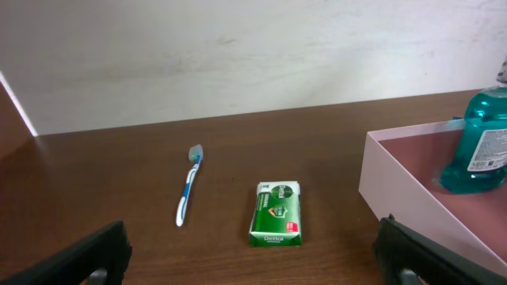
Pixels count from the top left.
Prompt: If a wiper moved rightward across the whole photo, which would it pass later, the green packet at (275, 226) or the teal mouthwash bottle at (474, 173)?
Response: the teal mouthwash bottle

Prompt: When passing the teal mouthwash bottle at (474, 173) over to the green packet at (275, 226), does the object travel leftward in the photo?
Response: yes

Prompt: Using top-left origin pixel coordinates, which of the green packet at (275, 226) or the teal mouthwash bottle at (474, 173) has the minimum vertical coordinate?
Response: the teal mouthwash bottle

